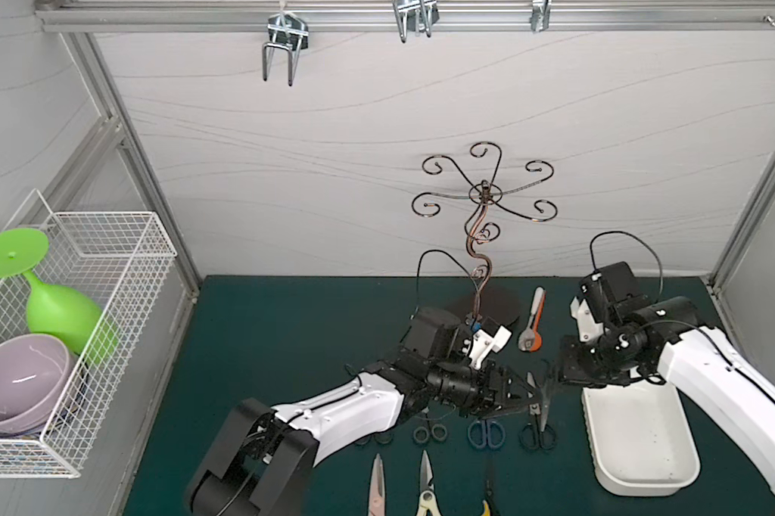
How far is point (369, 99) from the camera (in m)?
0.95
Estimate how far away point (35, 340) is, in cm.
62.4
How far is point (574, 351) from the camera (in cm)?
76.9
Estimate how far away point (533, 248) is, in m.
1.22
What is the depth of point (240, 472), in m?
0.53
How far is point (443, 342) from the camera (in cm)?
74.9
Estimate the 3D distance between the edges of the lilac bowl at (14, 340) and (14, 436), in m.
0.12
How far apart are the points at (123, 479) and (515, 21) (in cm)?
101.3
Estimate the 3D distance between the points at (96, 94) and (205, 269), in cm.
42.5
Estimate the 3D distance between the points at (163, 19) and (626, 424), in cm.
96.9
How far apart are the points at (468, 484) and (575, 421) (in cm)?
23.0
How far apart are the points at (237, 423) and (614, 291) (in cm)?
44.9
